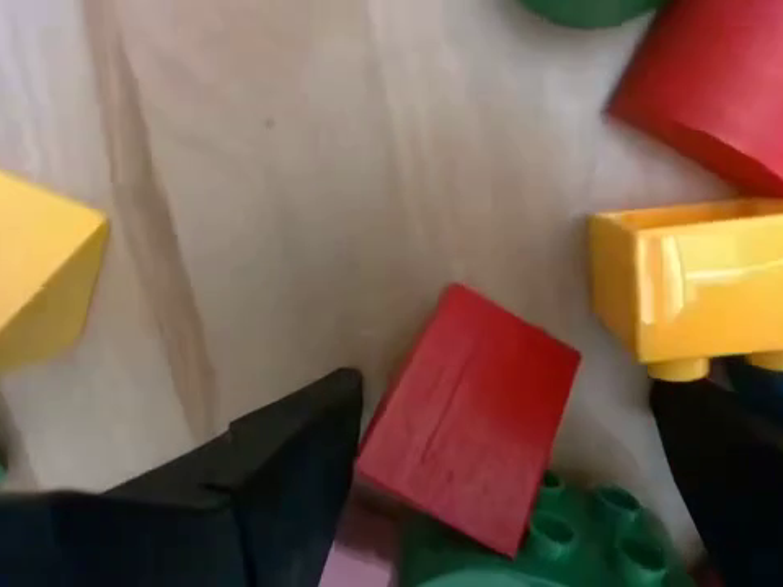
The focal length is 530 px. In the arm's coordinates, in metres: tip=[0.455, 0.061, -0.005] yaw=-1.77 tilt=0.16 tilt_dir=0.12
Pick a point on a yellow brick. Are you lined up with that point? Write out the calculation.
Yellow brick: at (733, 279)
Going straight down, the gripper lands at: (517, 385)
Gap right in the picture ≈ 0.027 m
Gap up in the picture ≈ 0.028 m
Picture right, in the arm's axes = (cos(yaw), sin(yaw)) = (cos(-1.77), sin(-1.77)) = (-0.198, -0.980)
Picture up, in the arm's axes = (-sin(yaw), cos(yaw)) = (0.980, -0.198)
Move = gap right × picture right + gap up × picture up = 0.027 × (-0.198, -0.980) + 0.028 × (0.980, -0.198) = (0.022, -0.032) m
Target = tip + move = (0.455, 0.061) + (0.022, -0.032) = (0.477, 0.029) m
Distance to move = √(0.022² + (-0.032)²) = 0.039 m
Lined up (within 0.02 m)? 0.039 ≥ 0.02, so no
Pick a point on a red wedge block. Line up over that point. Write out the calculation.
Red wedge block: at (468, 413)
Going straight down, the gripper lands at: (517, 385)
Gap right in the picture ≈ -0.009 m
Gap up in the picture ≈ 0.003 m
Picture right, in the arm's axes = (cos(yaw), sin(yaw)) = (cos(-1.77), sin(-1.77)) = (-0.198, -0.980)
Picture up, in the arm's axes = (-sin(yaw), cos(yaw)) = (0.980, -0.198)
Move = gap right × picture right + gap up × picture up = -0.009 × (-0.198, -0.980) + 0.003 × (0.980, -0.198) = (0.005, 0.008) m
Target = tip + move = (0.455, 0.061) + (0.005, 0.008) = (0.460, 0.069) m
Distance to move = √(0.005² + 0.008²) = 0.009 m
Already lined up (within 0.02 m)? 0.009 < 0.02, so yes
